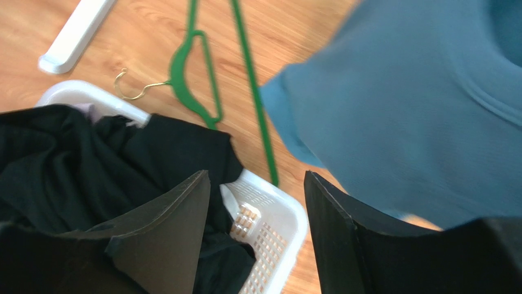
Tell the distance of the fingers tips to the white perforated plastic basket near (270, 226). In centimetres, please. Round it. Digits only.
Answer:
20
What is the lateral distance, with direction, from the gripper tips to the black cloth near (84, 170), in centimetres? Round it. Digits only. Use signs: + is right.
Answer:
-17
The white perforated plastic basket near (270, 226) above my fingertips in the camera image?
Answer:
no
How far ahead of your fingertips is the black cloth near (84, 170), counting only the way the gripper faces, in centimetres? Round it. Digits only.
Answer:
6
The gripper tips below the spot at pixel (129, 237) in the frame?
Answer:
no
